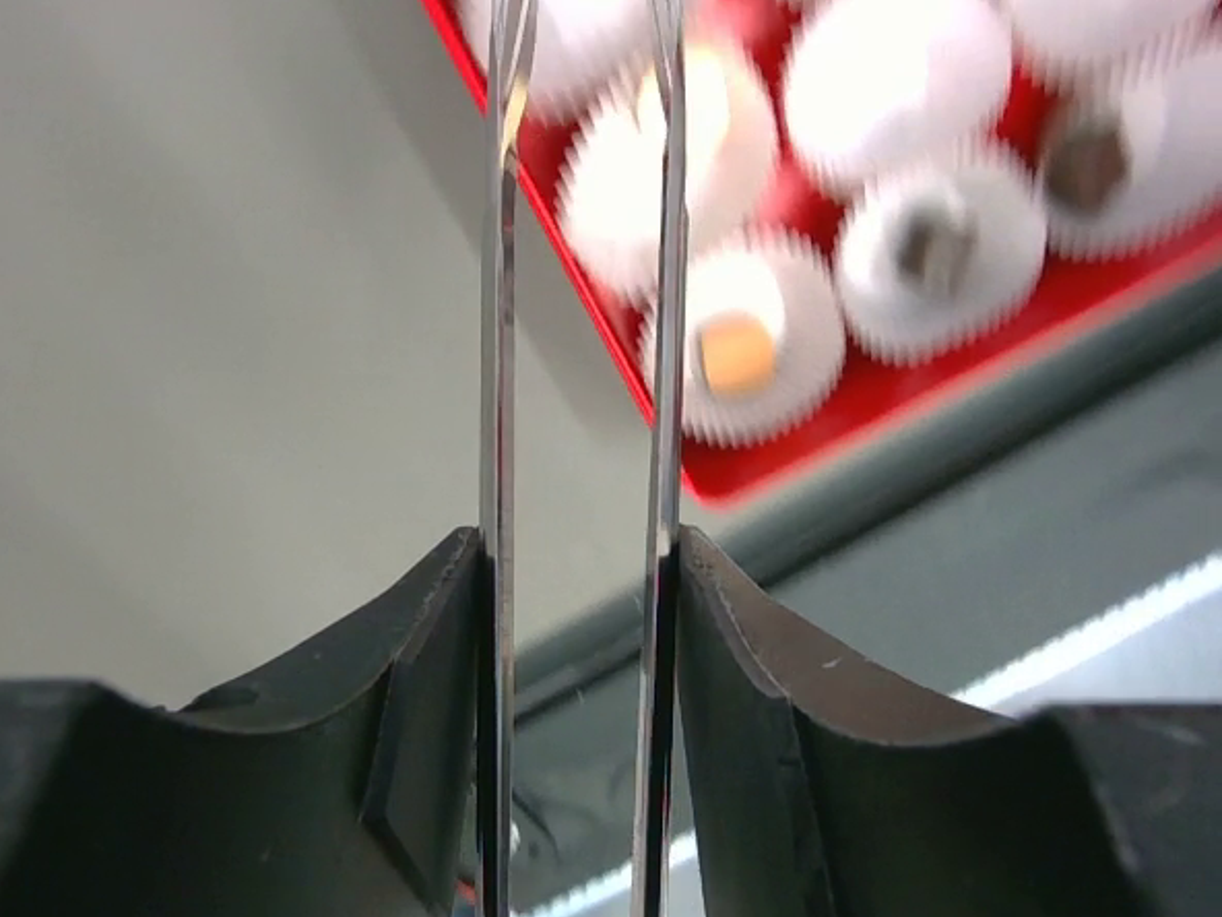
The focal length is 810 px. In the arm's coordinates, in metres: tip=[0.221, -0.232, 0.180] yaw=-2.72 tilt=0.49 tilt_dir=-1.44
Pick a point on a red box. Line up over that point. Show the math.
Red box: pixel (1078, 296)
Going straight down, the gripper lands at: (512, 319)
Offset right in the picture ~ 0.196 m
Offset up in the picture ~ 0.011 m
Picture right, in the arm's axes = (cos(yaw), sin(yaw)) = (cos(-2.72), sin(-2.72)) = (-0.912, -0.409)
Picture up, in the arm's axes = (-sin(yaw), cos(yaw)) = (0.409, -0.912)
Move = offset right * picture right + offset up * picture up = 0.196 * (-0.912, -0.409) + 0.011 * (0.409, -0.912) = (-0.174, -0.090) m
New position = tip + move = (0.221, -0.232) + (-0.174, -0.090) = (0.047, -0.322) m
Distance to move = sqrt((-0.174)**2 + (-0.090)**2) = 0.196 m
Lined up before the move (within 0.02 m)? 0.196 >= 0.02, so no
